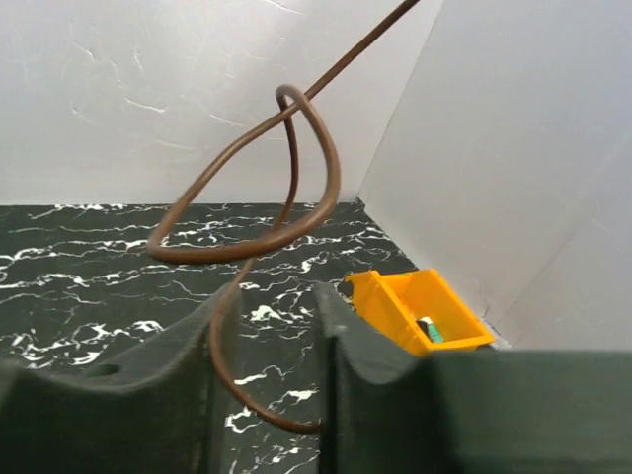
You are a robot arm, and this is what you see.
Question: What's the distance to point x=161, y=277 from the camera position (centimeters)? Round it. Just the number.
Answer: 55

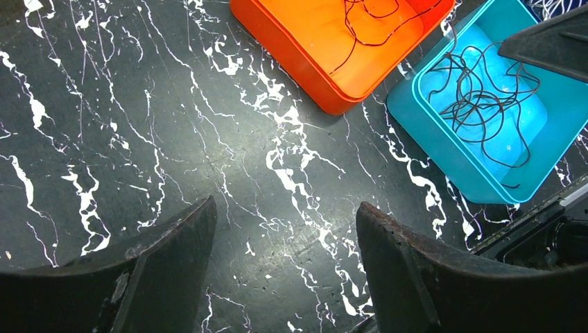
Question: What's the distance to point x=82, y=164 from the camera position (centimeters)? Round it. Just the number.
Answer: 29

